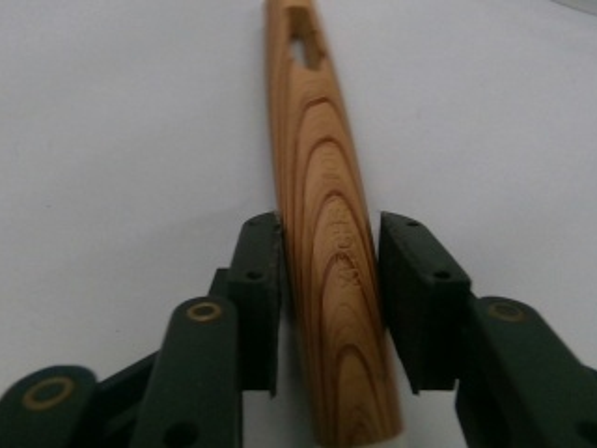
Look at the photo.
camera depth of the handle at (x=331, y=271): 3 inches
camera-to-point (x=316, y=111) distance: 4 inches
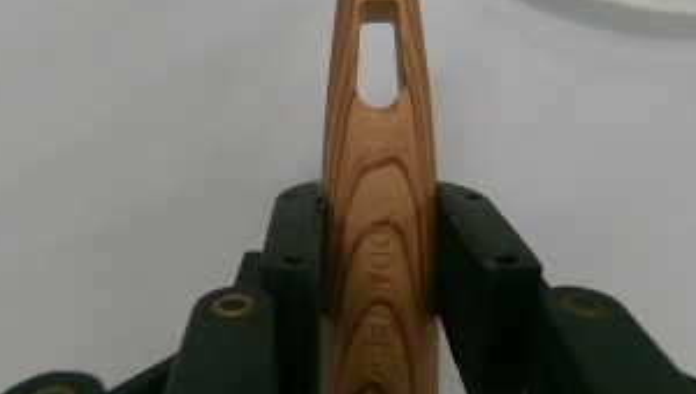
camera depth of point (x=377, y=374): 4 inches
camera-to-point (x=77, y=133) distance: 6 inches
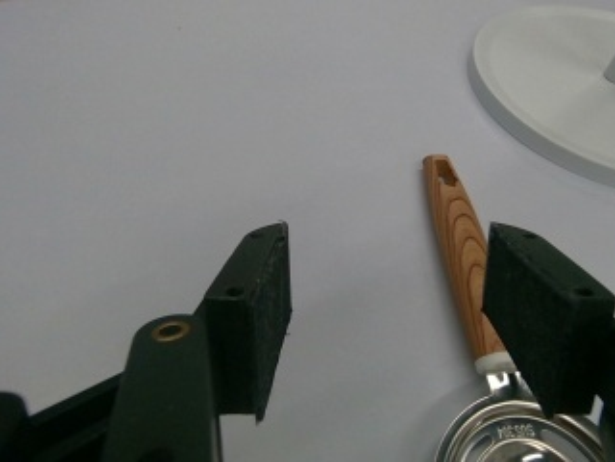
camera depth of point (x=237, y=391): 3 inches
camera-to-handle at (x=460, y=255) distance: 7 inches
